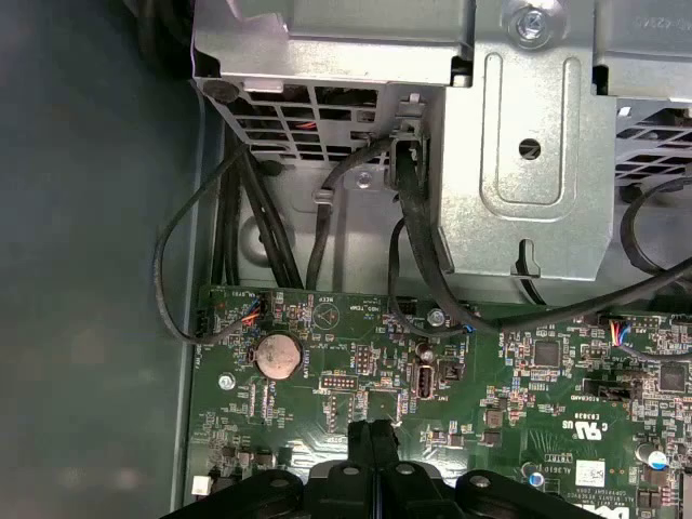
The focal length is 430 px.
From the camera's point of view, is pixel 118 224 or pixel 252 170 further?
pixel 252 170

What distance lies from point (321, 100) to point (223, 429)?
0.492 ft

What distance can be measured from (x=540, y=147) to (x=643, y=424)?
0.155 meters

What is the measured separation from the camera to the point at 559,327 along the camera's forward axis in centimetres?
19.7

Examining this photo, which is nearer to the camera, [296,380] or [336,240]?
[296,380]

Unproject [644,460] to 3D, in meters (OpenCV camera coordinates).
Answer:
(0.139, 0.090, 0.196)

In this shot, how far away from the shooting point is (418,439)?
7.69 inches

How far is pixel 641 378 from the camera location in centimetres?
19.4

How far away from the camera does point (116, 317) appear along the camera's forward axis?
0.464ft

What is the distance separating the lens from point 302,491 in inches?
3.92

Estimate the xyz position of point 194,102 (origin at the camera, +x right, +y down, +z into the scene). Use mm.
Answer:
(-70, -76, 201)

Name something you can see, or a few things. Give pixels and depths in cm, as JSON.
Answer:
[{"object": "perforated grey metal drive cage", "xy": [520, 130], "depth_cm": 11.9}, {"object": "green motherboard", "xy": [357, 378], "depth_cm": 19.7}]

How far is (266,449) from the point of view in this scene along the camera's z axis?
0.196 m

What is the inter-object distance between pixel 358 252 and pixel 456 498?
5.74 inches

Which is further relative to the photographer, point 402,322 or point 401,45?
point 402,322

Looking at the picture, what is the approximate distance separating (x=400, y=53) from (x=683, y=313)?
7.40 inches

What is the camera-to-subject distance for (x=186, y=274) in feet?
0.655

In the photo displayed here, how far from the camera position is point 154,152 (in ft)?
0.534
